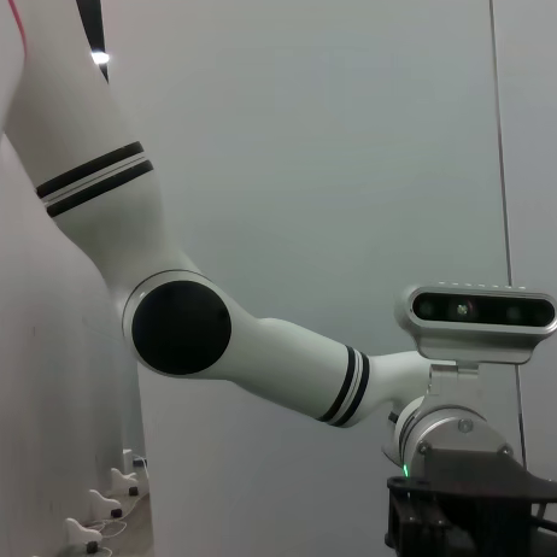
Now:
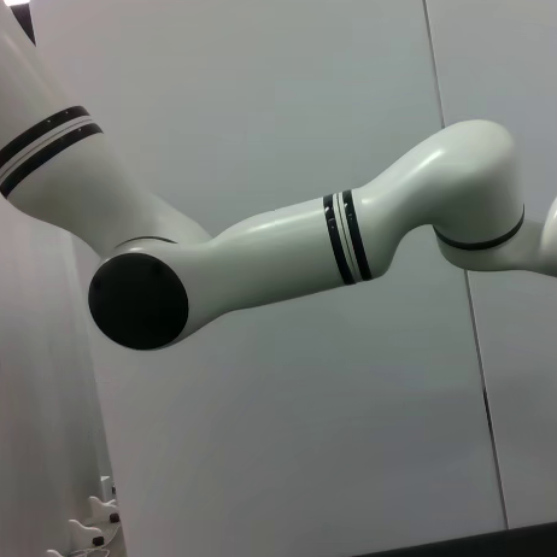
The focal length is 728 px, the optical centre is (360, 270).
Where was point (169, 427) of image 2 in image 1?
[205, 426]
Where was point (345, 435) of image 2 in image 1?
[377, 450]
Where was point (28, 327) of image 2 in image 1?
[64, 299]
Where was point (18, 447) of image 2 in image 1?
[47, 416]
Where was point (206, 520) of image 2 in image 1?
[235, 520]
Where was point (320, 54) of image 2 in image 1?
[382, 68]
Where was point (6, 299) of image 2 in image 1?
[45, 270]
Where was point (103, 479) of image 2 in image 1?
[125, 452]
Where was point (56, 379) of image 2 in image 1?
[87, 351]
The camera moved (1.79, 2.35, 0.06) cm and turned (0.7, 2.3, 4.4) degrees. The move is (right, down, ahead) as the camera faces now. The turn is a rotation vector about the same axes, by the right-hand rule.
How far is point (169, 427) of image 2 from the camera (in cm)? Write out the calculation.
Same point in image 1: (205, 426)
Lens distortion: small
Without the rotation = (205, 426) rotated by (-0.7, -2.3, -4.4) degrees = (187, 450)
Disparity in y = 450 − 427 = 23 px
Pixels from centre = 450 − 270 = 180 px
Depth = (focal length × move down − pixels from centre × move ahead) / disparity = (728 × 2.35 − 180 × 0.06) / 23 = (1710.8 − 10.8) / 23 = 1700 / 23 = 73.9 cm
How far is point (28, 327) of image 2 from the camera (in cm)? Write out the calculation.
Same point in image 1: (64, 299)
Lens distortion: small
Without the rotation = (64, 299) rotated by (-0.7, -2.3, -4.4) degrees = (33, 333)
Disparity in y = 333 − 327 = 6 px, too small to triangulate
Depth by eye ≈ 297.6 cm
